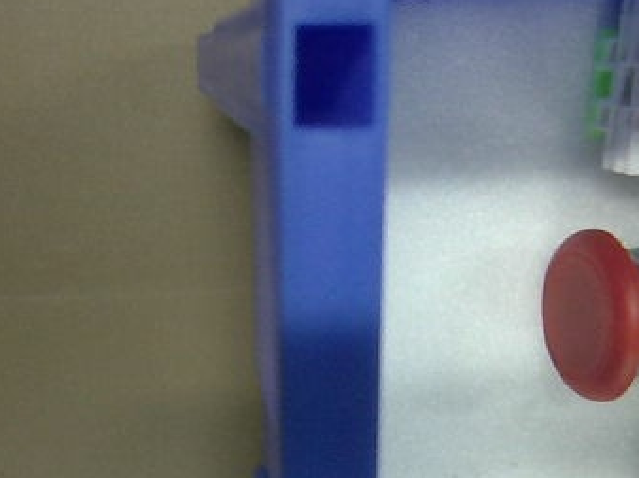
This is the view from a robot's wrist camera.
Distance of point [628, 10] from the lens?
22.2 centimeters
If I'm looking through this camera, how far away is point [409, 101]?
23.2 centimeters
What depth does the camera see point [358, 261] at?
10.2 centimeters
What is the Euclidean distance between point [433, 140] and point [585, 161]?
4.2 centimeters
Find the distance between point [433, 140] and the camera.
23.5 centimeters
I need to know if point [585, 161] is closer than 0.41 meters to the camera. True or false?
True
